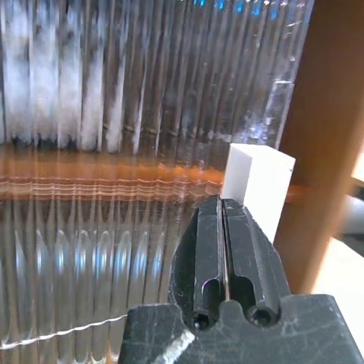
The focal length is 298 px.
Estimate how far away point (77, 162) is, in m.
0.15
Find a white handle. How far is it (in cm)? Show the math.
Position in the image: (258, 185)
Edges: (224, 183), (285, 198)
Size in the image = sqrt((285 - 224)**2 + (198 - 183)**2) = 63 px
Physical size ~ 2.5 cm
Distance from the camera = focal length * physical size / size in the image = 298 * 2.5 / 63 = 11.8 cm
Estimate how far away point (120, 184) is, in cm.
16.0
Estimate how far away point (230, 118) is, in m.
0.16
